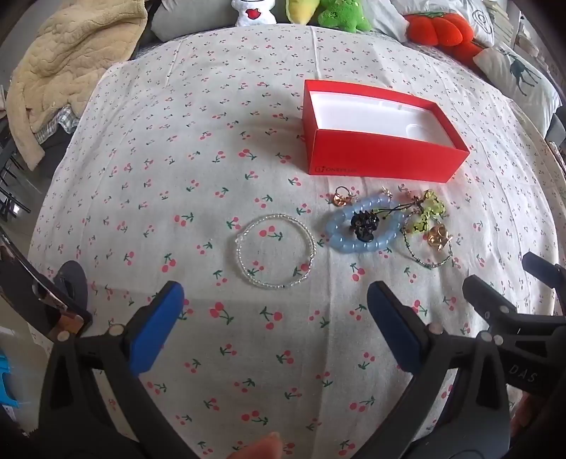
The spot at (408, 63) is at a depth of 11.9 in.
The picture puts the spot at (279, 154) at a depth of 8.3 in.
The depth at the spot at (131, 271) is 6.5 in.
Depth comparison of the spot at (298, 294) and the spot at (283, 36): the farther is the spot at (283, 36).
